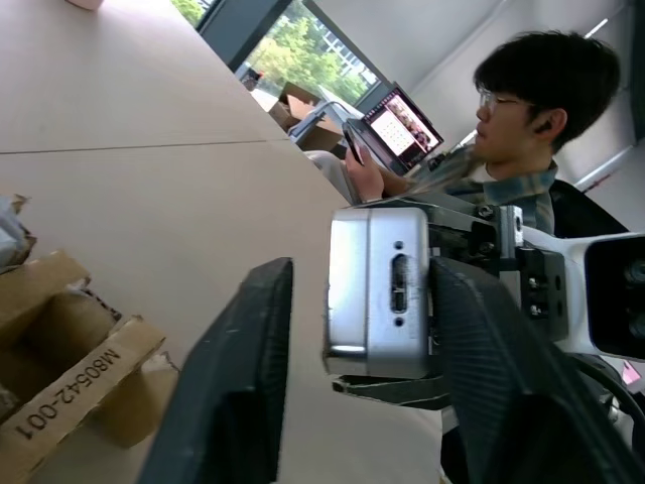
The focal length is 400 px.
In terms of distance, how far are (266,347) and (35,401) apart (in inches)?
4.09

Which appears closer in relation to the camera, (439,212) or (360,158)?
(439,212)

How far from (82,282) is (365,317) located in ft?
0.46

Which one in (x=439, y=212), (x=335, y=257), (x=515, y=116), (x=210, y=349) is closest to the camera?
(x=210, y=349)

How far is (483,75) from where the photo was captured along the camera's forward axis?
2.695 ft

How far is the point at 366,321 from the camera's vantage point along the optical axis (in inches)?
3.56

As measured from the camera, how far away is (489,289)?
80 mm

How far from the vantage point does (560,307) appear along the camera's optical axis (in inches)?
6.25

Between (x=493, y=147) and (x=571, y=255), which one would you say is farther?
(x=493, y=147)

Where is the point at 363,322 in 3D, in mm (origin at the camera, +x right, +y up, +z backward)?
(9, -18, -90)

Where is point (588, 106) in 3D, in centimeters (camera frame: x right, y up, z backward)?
(51.9, 27.0, -76.8)

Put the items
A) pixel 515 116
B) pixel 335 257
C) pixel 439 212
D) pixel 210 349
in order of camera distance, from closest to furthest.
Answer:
pixel 210 349 < pixel 335 257 < pixel 439 212 < pixel 515 116

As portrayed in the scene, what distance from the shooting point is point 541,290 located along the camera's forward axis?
0.15 meters

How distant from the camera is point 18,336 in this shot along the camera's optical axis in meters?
0.15

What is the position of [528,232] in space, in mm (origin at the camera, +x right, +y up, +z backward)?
(94, 5, -180)

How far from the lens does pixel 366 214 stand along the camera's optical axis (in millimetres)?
100

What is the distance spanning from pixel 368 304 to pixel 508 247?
0.288 ft

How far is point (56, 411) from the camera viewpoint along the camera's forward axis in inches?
4.95

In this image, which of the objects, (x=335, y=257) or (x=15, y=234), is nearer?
(x=335, y=257)

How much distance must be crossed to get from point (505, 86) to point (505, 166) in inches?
6.46

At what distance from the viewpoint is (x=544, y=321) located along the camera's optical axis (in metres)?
0.15

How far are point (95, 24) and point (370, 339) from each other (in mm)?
457

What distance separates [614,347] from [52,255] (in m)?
0.23
